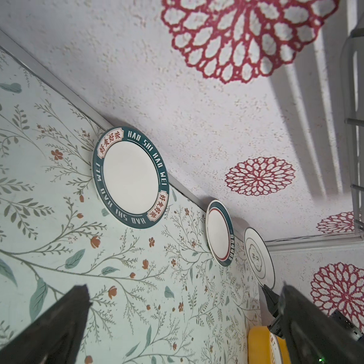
I'm aiming for the teal lettered-rim plate seen at [131, 176]: left or right from here? -> left
